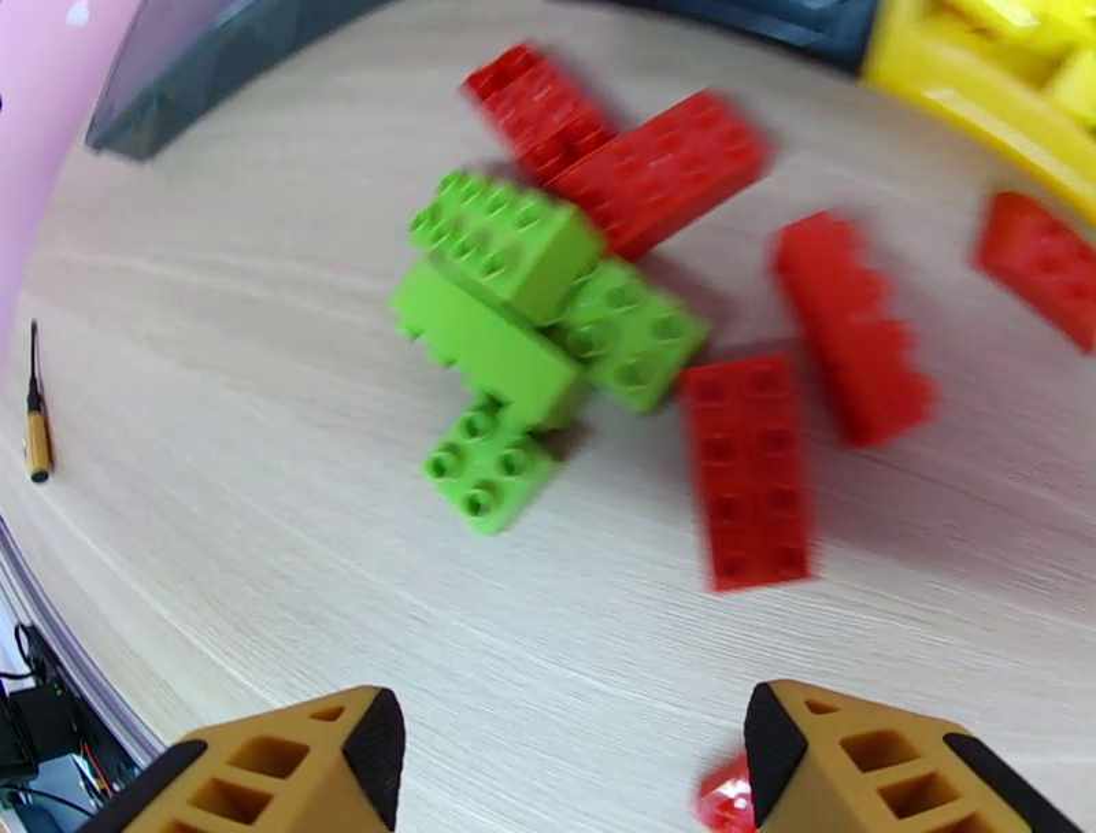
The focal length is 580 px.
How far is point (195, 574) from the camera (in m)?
0.233
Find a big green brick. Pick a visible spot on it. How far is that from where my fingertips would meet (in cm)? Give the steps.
Where the fingertips would meet: at (578, 716), depth ≈ 9.0 cm
Big green brick: at (511, 362), depth ≈ 15.9 cm
Ahead = object depth − fingertip depth = 15.9 − 9.0 = 6.9 cm
Right of the fingertips ≈ -1.7 cm
Down from the fingertips ≈ -6.8 cm
Straight-line distance = √(ahead² + right² + down²) = √(6.9² + (-1.7)² + (-6.8)²) = 9.8 cm
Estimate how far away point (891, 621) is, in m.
0.154
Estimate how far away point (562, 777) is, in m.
0.180
